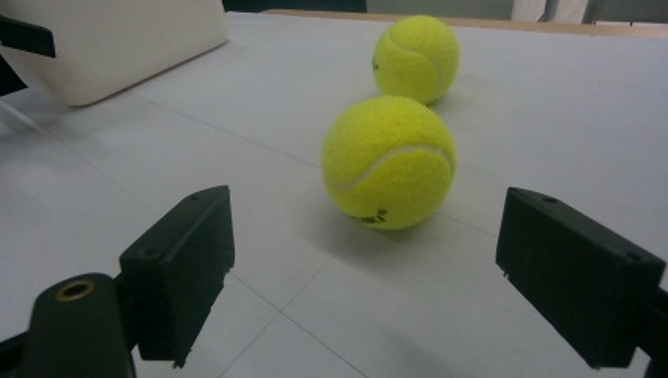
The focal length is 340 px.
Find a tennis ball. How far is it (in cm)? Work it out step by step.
Location: (388, 148)
Opposite edges: (355, 218), (421, 104)
Span in pixels = sqrt((421 - 355)^2 + (218 - 104)^2) = 132 px
Physical span ≈ 6.1 cm
Depth = focal length * physical span / span in pixels = 340 * 6.1 / 132 = 15.7 cm
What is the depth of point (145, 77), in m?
0.416
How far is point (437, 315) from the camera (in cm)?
14.6
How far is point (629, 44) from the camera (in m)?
0.309
